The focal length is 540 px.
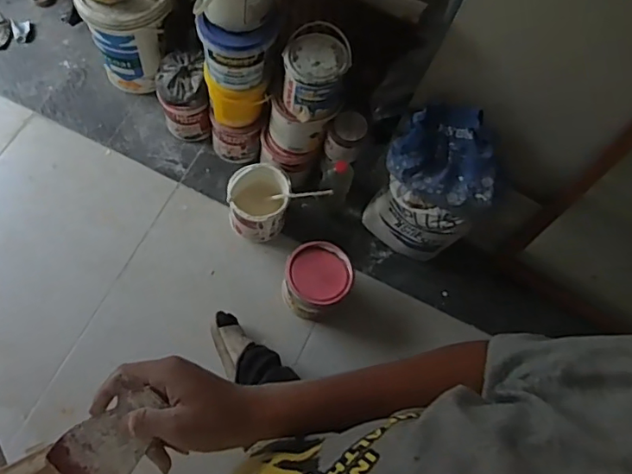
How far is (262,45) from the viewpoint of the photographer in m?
1.302

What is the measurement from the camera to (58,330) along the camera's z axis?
1.509 meters

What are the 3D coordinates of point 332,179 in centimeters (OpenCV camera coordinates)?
(3.9, -16.3, 152.6)

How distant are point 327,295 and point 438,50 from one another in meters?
0.690

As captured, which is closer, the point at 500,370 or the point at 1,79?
the point at 500,370

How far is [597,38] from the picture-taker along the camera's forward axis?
49.74 inches

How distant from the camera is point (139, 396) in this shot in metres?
0.443

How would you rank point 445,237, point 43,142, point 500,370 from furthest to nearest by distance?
1. point 43,142
2. point 445,237
3. point 500,370

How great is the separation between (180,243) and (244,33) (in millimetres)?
677

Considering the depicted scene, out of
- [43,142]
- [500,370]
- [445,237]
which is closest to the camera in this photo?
[500,370]

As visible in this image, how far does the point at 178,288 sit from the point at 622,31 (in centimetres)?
127.4

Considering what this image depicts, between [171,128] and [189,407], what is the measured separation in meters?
1.511

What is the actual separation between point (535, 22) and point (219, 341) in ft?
3.587

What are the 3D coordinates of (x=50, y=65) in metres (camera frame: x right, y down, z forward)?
(-0.980, -0.634, 1.828)

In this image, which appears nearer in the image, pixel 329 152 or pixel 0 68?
pixel 329 152

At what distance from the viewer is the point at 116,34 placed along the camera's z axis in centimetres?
157.4

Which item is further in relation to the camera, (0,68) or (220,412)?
(0,68)

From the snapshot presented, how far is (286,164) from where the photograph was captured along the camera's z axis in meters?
1.595

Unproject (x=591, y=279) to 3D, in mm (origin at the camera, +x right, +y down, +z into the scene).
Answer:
(780, 118, 1713)

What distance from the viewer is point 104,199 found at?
1.643 metres

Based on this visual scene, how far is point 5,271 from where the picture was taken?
1.531 meters

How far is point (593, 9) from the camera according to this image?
1230mm

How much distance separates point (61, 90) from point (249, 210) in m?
0.860
